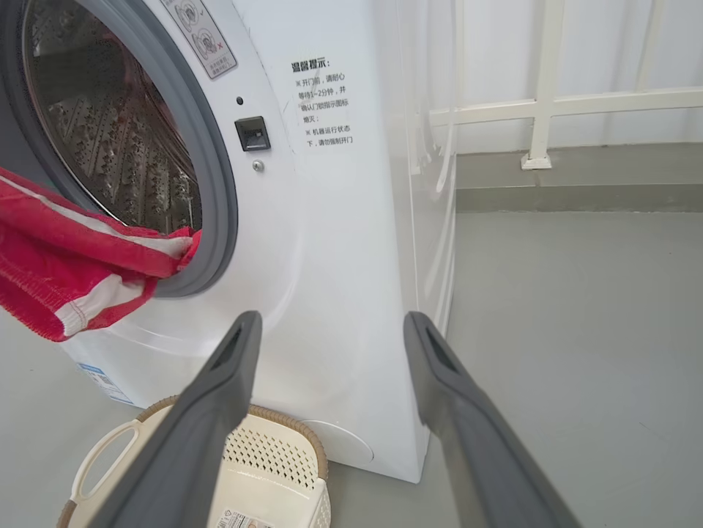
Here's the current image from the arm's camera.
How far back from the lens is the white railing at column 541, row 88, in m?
Approximately 0.822m.
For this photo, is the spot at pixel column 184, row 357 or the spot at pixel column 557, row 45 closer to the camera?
I'd say the spot at pixel column 184, row 357.
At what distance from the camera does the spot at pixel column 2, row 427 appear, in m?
Somewhere near 0.621m.
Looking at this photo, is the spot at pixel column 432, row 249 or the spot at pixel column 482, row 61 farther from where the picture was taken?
That would be the spot at pixel column 482, row 61.
